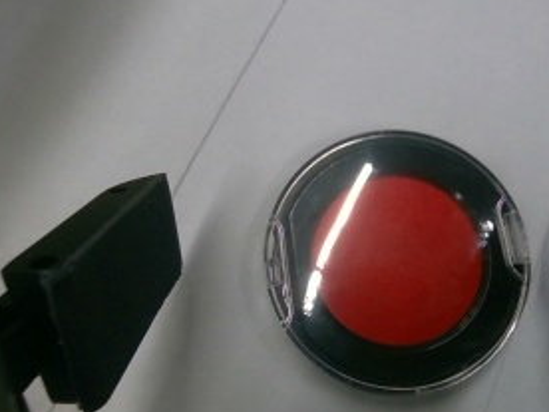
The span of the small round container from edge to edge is 2.4 inches.
